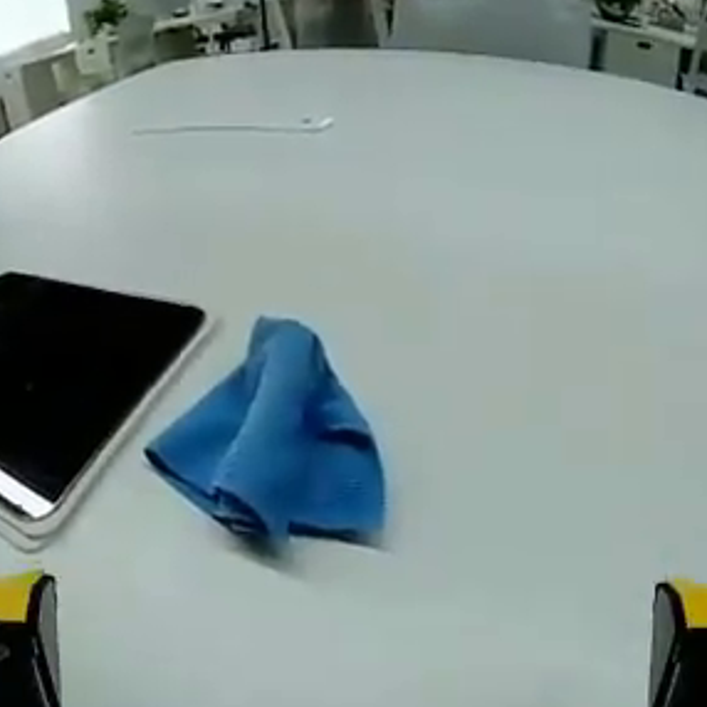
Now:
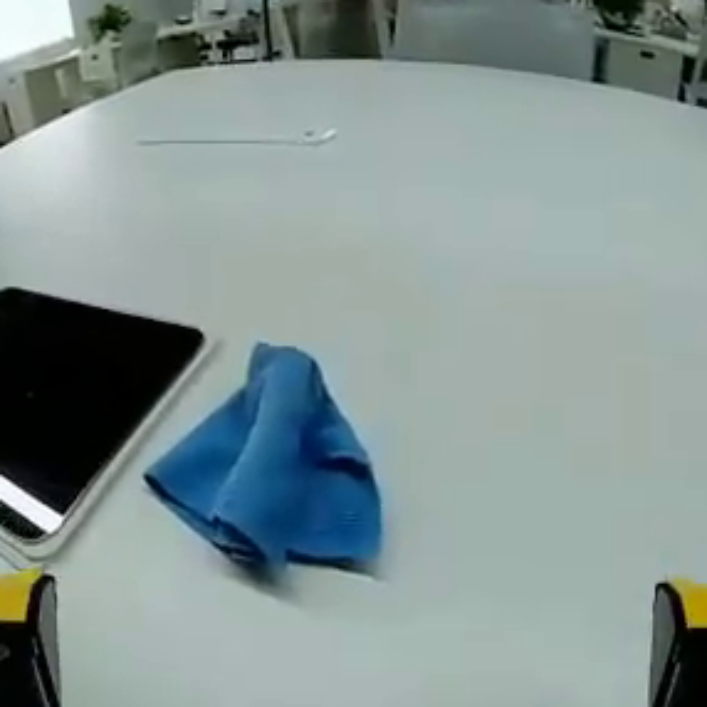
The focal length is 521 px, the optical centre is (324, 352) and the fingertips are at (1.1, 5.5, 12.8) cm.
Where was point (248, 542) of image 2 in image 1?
[250, 512]
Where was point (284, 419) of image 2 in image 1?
[285, 393]
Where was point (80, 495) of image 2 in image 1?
[78, 474]
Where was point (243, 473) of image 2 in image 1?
[244, 445]
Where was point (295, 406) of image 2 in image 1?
[297, 380]
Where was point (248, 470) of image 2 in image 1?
[249, 443]
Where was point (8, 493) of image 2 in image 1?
[5, 485]
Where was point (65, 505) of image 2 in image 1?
[63, 488]
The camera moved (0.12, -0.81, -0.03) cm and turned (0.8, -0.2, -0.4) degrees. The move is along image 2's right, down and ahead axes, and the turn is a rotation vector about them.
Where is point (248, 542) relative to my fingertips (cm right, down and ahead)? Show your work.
Same point in image 1: (250, 512)
Lens distortion: too large to triangulate
Depth by eye ≈ 17.5 cm
Right of the camera ≈ -2.7 cm
Down from the camera ≈ 6.7 cm
From the fingertips = (right, down, depth) − fingertips = (-2.7, 6.7, 17.5) − (1.1, 5.5, 12.8) = (-3.8, 1.2, 4.7) cm
Between the fingers? no
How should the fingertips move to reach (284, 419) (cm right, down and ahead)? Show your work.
Same point in image 1: (285, 393)
Lens distortion: small
Corrected for the turn = (285, 393) rotated by (-0.8, 0.2, 0.4) degrees = (286, 400)
Shift in y = 400 − 419 = -19 px
Pixels from centre = 400 − 352 = 48 px
Depth = (focal length × move down − pixels from centre × move ahead) ÷ shift = (521 × (-0.81) − 48 × (-0.03)) ÷ (-19) = (-422.01 − (-1.44)) ÷ (-19) = -420.57 ÷ (-19) = 22.1 cm
Right of the camera = (x − centre x) × depth ÷ focal length = (284 − 324) × 22.1 ÷ 521 = -1.7 cm
Down from the camera = (y − centre y) × depth ÷ focal length = (419 − 352) × 22.1 ÷ 521 = 2.8 cm
From the fingertips = (right, down, depth) − fingertips = (-1.7, 2.8, 22.1) − (1.1, 5.5, 12.8) = (-2.8, -2.7, 9.3) cm
Between the fingers? no
